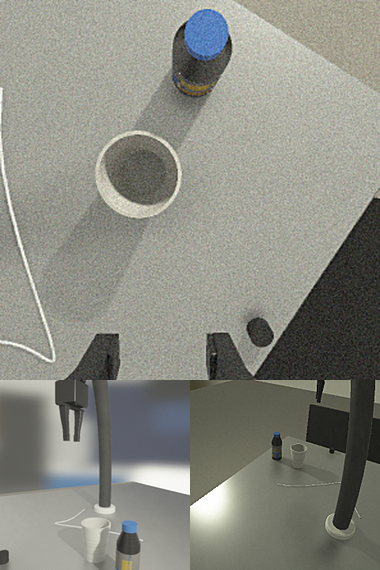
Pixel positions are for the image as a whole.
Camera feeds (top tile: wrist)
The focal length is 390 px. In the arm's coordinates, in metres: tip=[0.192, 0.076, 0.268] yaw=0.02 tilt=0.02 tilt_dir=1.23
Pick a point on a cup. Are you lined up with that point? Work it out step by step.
Cup: at (138, 174)
Where the gripper would land: (167, 225)
Gap right in the picture ≈ -0.030 m
Gap up in the picture ≈ 0.056 m
Picture right, in the arm's axes = (cos(yaw), sin(yaw)) = (cos(0.02), sin(0.02)) = (1.000, 0.020)
Picture up, in the arm's axes = (-sin(yaw), cos(yaw)) = (-0.020, 1.000)
Move = gap right × picture right + gap up × picture up = -0.030 × (1.000, 0.020) + 0.056 × (-0.020, 1.000) = (-0.031, 0.055) m
New position = tip + move = (0.192, 0.076) + (-0.031, 0.055) = (0.161, 0.131) m
Distance to move = √((-0.031)² + 0.055²) = 0.063 m
Lined up (within 0.02 m)? 0.063 ≥ 0.02, so no
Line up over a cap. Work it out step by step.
Cap: at (260, 331)
Where the gripper would land: (167, 225)
Gap right in the picture ≈ 0.101 m
Gap up in the picture ≈ -0.112 m
Picture right, in the arm's axes = (cos(yaw), sin(yaw)) = (cos(0.02), sin(0.02)) = (1.000, 0.020)
Picture up, in the arm's axes = (-sin(yaw), cos(yaw)) = (-0.020, 1.000)
Move = gap right × picture right + gap up × picture up = 0.101 × (1.000, 0.020) + (-0.112) × (-0.020, 1.000) = (0.103, -0.110) m
New position = tip + move = (0.192, 0.076) + (0.103, -0.110) = (0.295, -0.034) m
Distance to move = √(0.103² + (-0.110)²) = 0.151 m
Lined up already (within 0.02 m)? 0.151 ≥ 0.02, so no
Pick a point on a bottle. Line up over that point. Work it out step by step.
Bottle: at (201, 53)
Where the gripper would land: (167, 225)
Gap right in the picture ≈ 0.025 m
Gap up in the picture ≈ 0.144 m
Picture right, in the arm's axes = (cos(yaw), sin(yaw)) = (cos(0.02), sin(0.02)) = (1.000, 0.020)
Picture up, in the arm's axes = (-sin(yaw), cos(yaw)) = (-0.020, 1.000)
Move = gap right × picture right + gap up × picture up = 0.025 × (1.000, 0.020) + 0.144 × (-0.020, 1.000) = (0.022, 0.144) m
New position = tip + move = (0.192, 0.076) + (0.022, 0.144) = (0.214, 0.220) m
Distance to move = √(0.022² + 0.144²) = 0.146 m
Lined up already (within 0.02 m)? 0.146 ≥ 0.02, so no
